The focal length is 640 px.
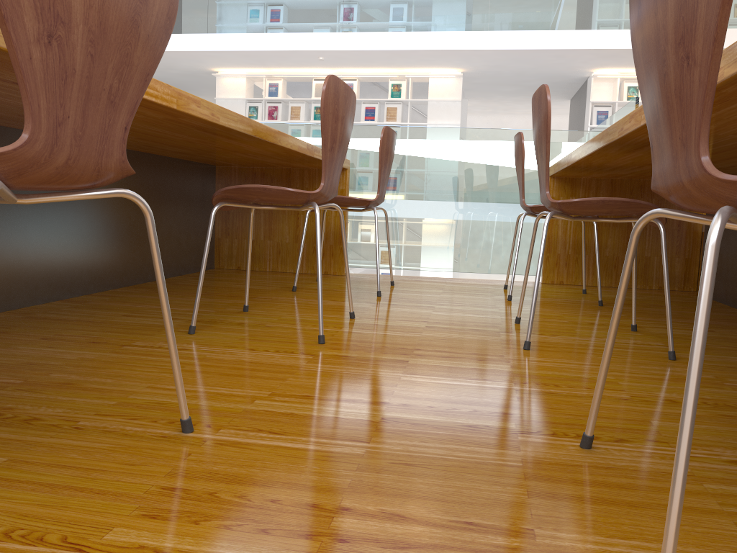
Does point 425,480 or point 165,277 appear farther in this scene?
point 165,277

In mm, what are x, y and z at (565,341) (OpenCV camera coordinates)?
(557, 184, 1806)

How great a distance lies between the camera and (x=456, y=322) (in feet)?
6.76

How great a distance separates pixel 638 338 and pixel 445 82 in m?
7.70

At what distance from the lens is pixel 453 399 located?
121 cm

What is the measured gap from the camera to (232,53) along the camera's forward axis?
842 cm

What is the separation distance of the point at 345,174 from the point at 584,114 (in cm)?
694

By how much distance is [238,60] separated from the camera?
28.9 feet

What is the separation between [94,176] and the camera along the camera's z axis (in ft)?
2.61

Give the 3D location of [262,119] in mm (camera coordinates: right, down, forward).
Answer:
(-1589, -2354, 9556)

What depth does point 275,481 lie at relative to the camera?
2.68 feet

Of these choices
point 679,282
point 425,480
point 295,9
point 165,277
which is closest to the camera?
point 425,480

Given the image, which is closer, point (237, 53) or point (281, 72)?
point (237, 53)

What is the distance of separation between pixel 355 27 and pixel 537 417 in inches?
305

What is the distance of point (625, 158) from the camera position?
7.18 ft

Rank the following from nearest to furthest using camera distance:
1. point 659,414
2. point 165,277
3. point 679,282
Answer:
1. point 659,414
2. point 165,277
3. point 679,282

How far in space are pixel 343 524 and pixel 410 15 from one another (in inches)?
318

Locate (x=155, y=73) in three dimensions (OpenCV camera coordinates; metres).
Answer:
(-3.29, -3.15, 9.88)

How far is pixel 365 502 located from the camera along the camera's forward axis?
77 centimetres

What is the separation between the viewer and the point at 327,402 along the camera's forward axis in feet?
3.80

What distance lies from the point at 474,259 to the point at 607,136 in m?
1.66

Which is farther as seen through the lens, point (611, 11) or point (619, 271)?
point (611, 11)

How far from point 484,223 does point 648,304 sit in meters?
1.01
